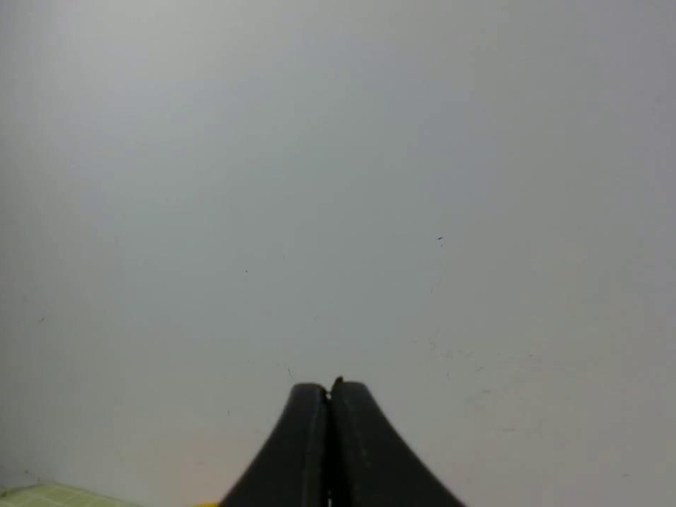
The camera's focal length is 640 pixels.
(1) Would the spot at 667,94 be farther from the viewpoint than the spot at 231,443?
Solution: No
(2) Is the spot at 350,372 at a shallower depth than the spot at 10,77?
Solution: Yes
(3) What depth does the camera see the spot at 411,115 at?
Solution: 0.593 metres
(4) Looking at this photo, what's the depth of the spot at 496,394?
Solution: 0.612 metres
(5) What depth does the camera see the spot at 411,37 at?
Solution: 0.580 metres
